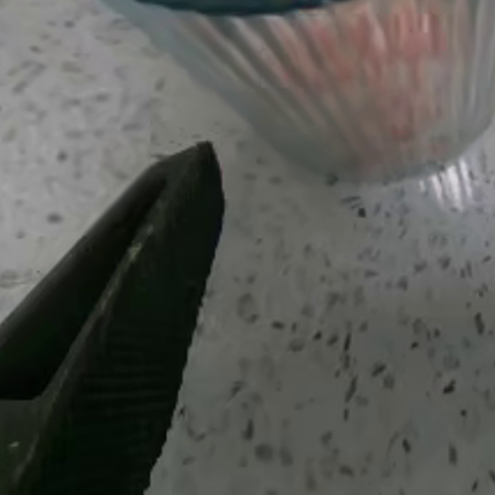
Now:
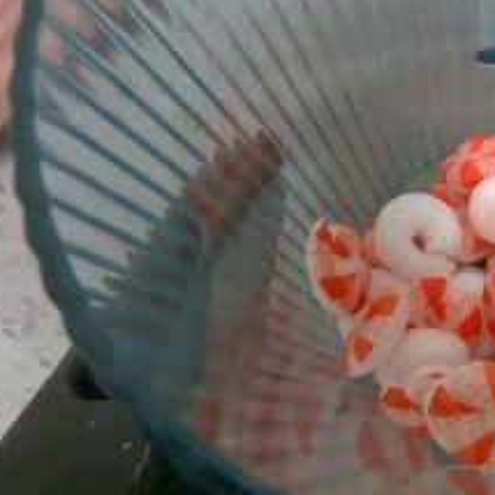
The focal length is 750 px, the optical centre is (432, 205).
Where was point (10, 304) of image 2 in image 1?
out of view
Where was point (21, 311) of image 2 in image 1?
out of view
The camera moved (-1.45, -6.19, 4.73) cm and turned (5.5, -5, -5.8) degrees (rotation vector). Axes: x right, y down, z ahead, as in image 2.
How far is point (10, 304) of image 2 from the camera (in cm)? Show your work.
Match in image 1: out of view, so can't triangulate
Depth by eye ≈ 17.8 cm
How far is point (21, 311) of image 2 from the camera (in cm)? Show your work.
Match in image 1: out of view, so can't triangulate
Depth by eye ≈ 17.7 cm
